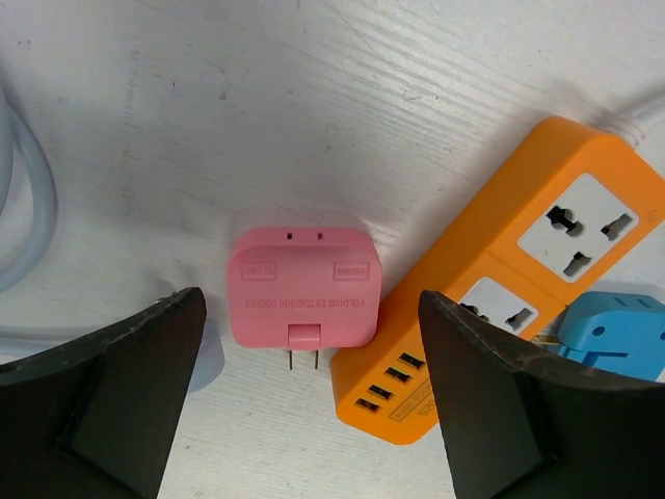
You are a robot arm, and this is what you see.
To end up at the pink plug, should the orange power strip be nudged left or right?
Left
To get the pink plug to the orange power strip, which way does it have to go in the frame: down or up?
Up
